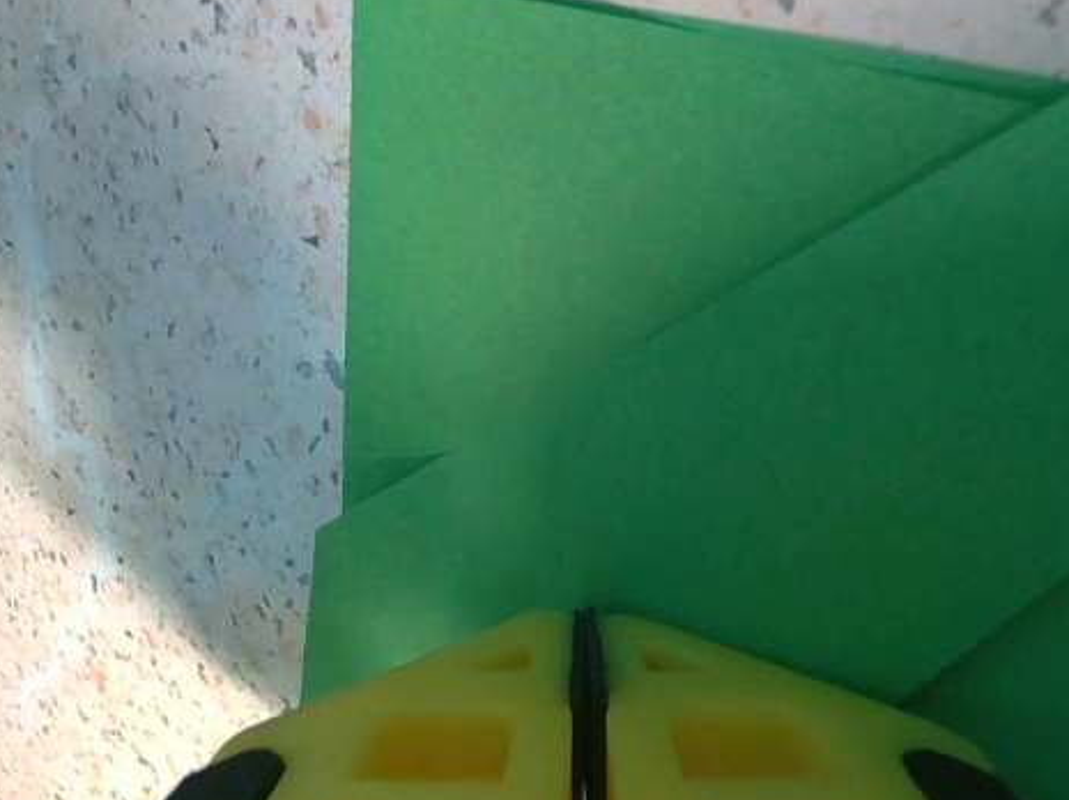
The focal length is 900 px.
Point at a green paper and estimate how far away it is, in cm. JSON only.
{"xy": [844, 467], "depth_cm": 6.9}
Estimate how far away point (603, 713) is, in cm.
7.1
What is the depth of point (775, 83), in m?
0.067
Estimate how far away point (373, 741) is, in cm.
6.6
